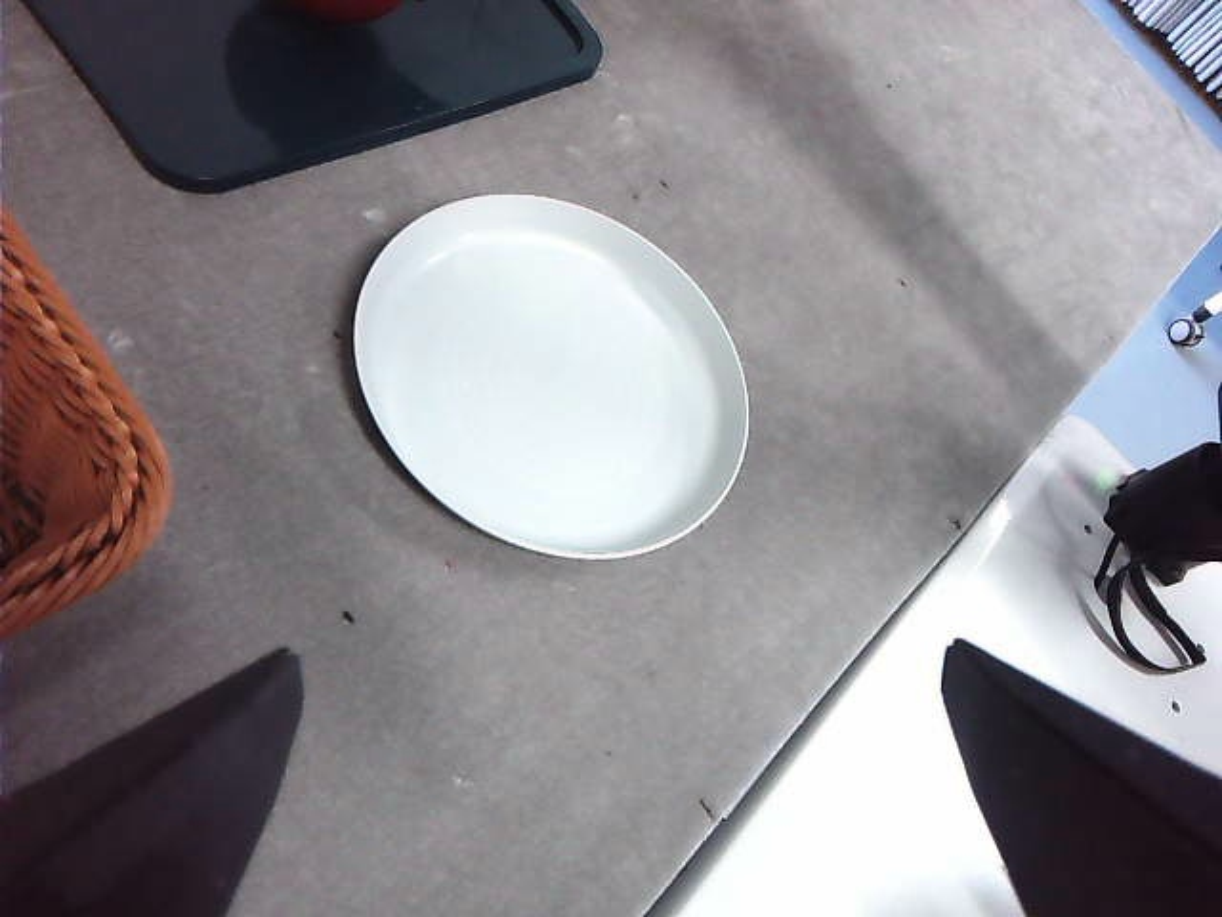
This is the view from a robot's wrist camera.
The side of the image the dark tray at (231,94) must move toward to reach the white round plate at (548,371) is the right.
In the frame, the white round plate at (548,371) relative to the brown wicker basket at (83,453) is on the right.
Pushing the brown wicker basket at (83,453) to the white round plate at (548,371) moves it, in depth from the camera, farther
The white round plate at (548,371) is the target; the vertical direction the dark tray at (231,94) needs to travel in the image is down.
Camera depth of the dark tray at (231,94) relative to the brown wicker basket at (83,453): farther.
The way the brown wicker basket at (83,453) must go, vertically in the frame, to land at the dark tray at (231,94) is up.
